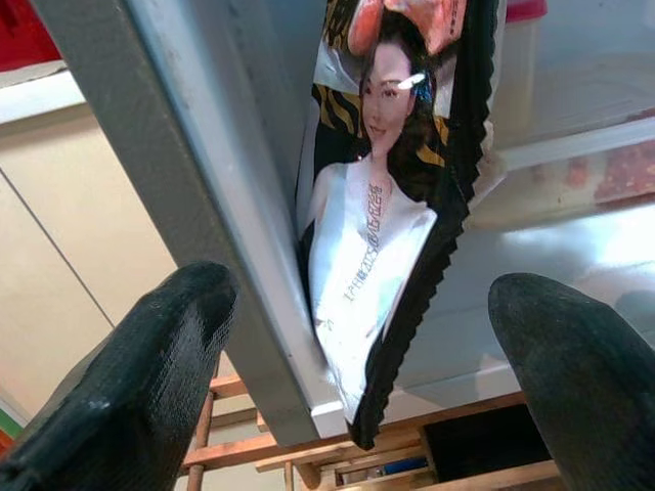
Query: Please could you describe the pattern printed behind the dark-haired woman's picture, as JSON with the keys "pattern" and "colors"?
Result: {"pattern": "stripes", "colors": ["black", "gold"]}
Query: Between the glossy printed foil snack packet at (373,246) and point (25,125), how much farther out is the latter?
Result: 38.5 cm.
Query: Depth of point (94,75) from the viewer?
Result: 10.8 cm.
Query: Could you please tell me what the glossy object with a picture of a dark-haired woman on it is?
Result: It is a shiny printed packet with a black zigzag edge.
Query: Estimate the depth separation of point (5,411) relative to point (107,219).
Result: 22.2 cm.
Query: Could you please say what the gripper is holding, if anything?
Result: The gripper does not appear to be holding anything, as its two black fingers are open and apart.
